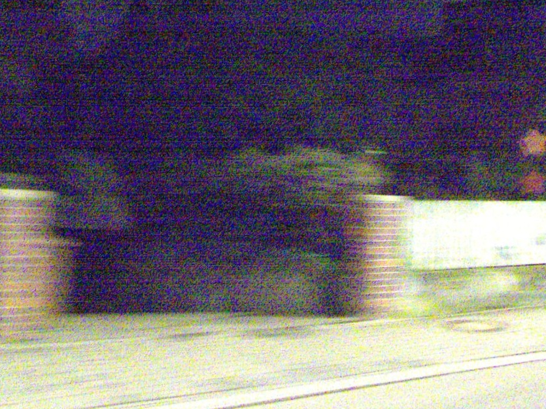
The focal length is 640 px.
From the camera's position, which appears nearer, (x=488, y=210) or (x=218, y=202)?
(x=488, y=210)

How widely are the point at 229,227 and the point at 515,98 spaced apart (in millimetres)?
29595

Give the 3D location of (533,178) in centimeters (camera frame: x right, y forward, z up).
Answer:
(456, 1175, 45)

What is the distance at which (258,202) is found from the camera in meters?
11.6

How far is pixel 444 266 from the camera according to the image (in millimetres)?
9511

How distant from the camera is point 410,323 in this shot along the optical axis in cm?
837

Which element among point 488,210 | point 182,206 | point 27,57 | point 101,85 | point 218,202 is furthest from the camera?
point 101,85

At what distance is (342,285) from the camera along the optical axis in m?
9.51

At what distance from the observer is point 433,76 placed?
42642mm

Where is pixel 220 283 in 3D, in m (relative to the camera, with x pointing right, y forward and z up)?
(-1.08, 12.91, -1.53)

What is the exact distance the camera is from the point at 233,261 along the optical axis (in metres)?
12.5

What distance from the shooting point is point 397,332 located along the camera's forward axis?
7785 mm

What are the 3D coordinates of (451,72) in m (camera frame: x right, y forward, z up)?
(10.28, 38.36, 7.36)

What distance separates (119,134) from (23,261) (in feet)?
85.2

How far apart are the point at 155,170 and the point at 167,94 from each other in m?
1.89

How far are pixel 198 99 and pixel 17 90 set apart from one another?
12.0 metres

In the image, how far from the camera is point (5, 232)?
6.31 m

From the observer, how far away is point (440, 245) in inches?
369

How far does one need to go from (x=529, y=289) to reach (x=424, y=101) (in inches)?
1321

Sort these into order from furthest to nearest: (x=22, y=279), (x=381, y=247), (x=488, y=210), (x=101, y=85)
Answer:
(x=101, y=85)
(x=488, y=210)
(x=381, y=247)
(x=22, y=279)

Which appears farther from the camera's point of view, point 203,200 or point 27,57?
point 27,57

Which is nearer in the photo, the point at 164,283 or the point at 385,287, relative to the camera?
the point at 385,287

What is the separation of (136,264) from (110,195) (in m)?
2.01
